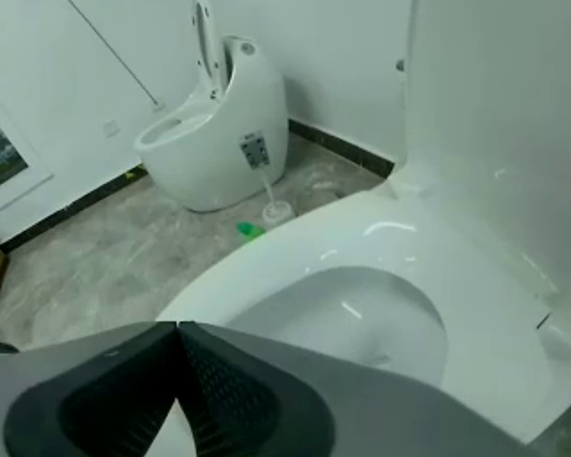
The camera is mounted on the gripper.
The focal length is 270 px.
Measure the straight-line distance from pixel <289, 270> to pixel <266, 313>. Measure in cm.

~7.1 cm

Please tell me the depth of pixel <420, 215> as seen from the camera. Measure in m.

~0.368 m

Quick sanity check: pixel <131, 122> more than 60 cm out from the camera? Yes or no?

yes

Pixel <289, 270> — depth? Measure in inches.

~14.8 in

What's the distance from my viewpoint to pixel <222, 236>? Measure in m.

~1.043 m

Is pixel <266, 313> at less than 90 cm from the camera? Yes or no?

yes

